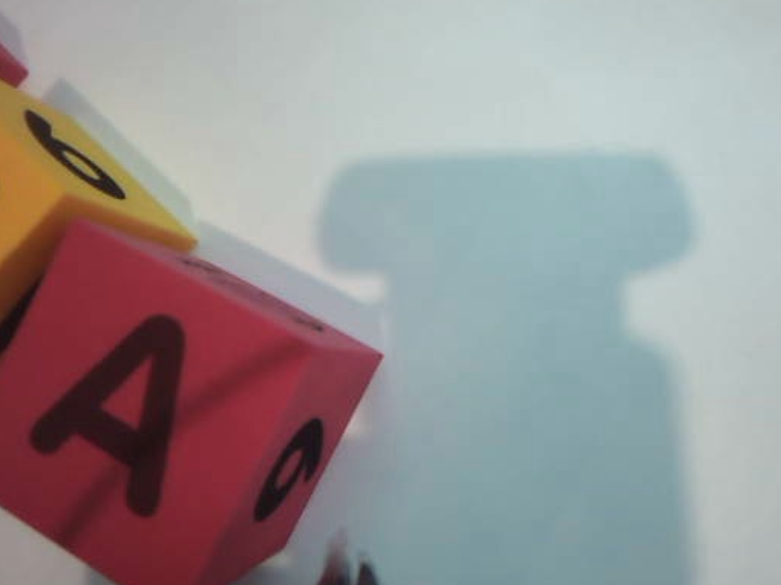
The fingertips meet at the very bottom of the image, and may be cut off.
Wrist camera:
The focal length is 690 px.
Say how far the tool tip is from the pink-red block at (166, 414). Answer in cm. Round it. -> ~4 cm
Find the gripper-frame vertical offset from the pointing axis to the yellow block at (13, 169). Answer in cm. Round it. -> up by 4 cm
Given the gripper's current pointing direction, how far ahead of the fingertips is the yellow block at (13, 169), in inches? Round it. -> ~2 in
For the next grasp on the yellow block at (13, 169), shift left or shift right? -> left
